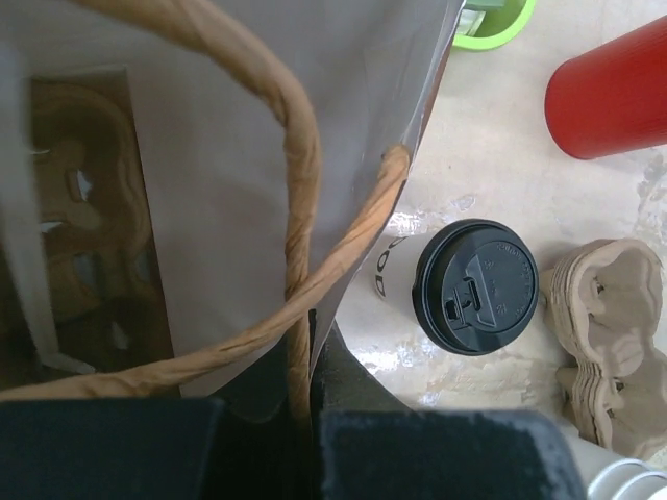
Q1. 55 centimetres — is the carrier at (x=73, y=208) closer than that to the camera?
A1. Yes

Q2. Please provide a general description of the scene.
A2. A bag with twisted brown handles fills the left side of the view, and moulded cardboard drink carriers are visible both inside it and stacked on the pale surface at the right. A white cup with a black lid stands between the bag and the stack, with a red cylindrical object and part of a green container towards the top. Dark gripper parts are visible along the bottom edge.

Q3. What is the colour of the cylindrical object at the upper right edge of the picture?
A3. The cylindrical object is red.

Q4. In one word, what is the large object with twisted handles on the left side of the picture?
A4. Bag

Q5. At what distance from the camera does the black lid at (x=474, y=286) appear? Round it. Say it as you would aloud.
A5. Twenty-five centimetres

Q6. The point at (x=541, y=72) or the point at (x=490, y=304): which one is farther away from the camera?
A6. The point at (x=541, y=72)

